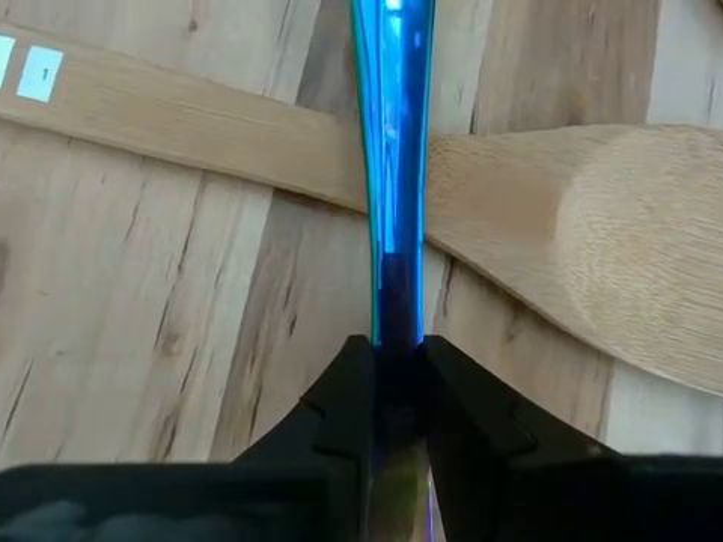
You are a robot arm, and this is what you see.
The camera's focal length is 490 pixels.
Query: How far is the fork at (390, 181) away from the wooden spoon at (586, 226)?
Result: About 1.8 inches, straight-line.
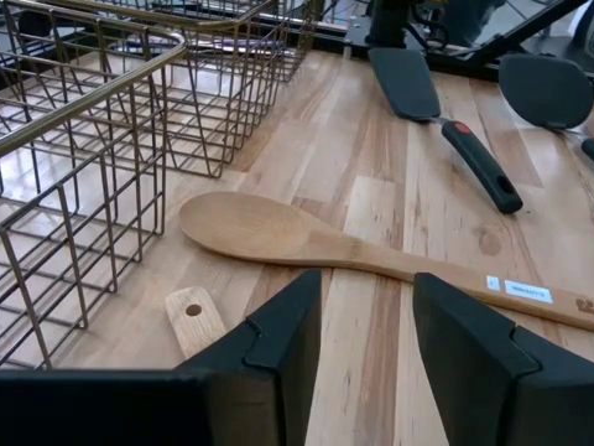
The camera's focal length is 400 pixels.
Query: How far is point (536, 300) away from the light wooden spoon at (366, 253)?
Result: About 4.5 inches, straight-line.
